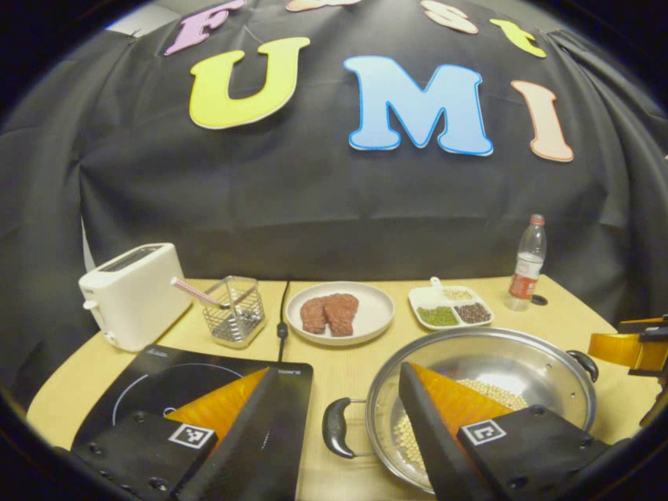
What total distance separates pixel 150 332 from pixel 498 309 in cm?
76.3

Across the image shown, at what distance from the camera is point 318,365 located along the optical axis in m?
0.376

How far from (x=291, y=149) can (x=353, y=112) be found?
0.188 metres

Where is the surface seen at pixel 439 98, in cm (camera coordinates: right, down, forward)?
(27.4, -45.8, 50.5)

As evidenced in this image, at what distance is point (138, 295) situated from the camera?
1.222 feet

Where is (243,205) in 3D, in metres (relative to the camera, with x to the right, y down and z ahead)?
(-0.237, -0.134, 0.621)

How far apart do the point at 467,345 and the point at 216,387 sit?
344 millimetres

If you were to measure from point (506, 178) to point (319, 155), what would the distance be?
0.504 m

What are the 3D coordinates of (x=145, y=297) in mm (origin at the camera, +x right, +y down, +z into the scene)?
(-377, 101, 392)

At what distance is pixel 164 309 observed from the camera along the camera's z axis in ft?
1.473

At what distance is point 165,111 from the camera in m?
0.526

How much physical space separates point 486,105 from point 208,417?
83.2cm

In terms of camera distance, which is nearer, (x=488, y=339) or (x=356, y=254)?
(x=488, y=339)

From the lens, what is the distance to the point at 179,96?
1.683ft

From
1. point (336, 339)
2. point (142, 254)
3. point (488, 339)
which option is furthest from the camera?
point (142, 254)

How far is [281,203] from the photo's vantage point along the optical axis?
0.615 m

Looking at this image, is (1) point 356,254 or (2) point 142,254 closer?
(2) point 142,254

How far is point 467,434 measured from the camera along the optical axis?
2.28 inches

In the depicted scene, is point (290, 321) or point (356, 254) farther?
point (356, 254)

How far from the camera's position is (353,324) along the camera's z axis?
0.483m

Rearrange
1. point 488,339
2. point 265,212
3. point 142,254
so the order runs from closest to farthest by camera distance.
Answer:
point 488,339 < point 142,254 < point 265,212

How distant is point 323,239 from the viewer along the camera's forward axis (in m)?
0.640

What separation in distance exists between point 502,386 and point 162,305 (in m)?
0.645
